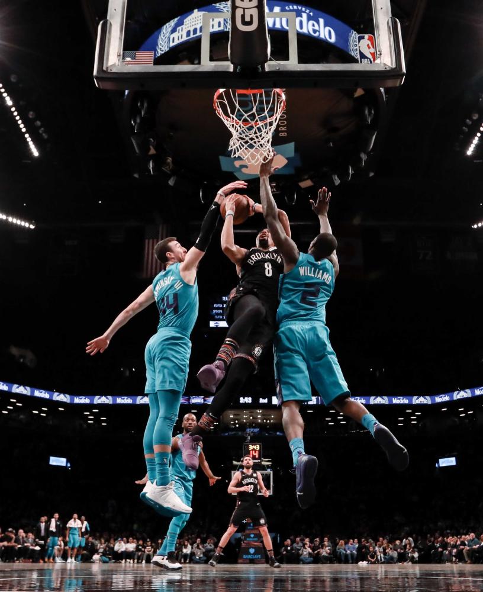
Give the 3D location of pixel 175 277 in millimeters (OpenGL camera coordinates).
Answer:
(-603, 170, -5398)

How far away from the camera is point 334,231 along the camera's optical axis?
1795 cm

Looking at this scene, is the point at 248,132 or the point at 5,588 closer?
the point at 5,588

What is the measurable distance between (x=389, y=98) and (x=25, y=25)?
6615mm

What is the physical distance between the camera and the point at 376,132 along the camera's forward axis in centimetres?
979

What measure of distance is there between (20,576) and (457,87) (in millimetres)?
11663

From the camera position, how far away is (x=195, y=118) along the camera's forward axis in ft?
31.8

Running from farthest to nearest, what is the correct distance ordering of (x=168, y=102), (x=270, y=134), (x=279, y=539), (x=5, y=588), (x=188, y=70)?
1. (x=279, y=539)
2. (x=168, y=102)
3. (x=270, y=134)
4. (x=188, y=70)
5. (x=5, y=588)

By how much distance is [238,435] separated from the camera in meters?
26.7

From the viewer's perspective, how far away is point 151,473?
5.21m

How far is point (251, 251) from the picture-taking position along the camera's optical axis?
5.38 m

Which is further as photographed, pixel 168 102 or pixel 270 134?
pixel 168 102

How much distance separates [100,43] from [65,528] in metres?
23.2

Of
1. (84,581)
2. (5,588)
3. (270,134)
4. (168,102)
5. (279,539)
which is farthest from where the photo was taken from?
(279,539)

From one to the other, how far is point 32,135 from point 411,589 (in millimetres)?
13281

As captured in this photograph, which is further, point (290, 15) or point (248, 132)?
point (248, 132)

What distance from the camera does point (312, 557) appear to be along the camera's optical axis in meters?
20.0

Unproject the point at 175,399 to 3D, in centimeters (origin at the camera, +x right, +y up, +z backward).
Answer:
(-57, -89, -507)

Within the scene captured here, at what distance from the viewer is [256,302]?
476 centimetres

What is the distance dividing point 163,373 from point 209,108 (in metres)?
5.71

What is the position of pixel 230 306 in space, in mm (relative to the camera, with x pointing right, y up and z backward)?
(-93, -93, -5020)

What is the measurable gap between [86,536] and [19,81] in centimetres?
1446

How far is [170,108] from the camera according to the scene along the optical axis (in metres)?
9.51
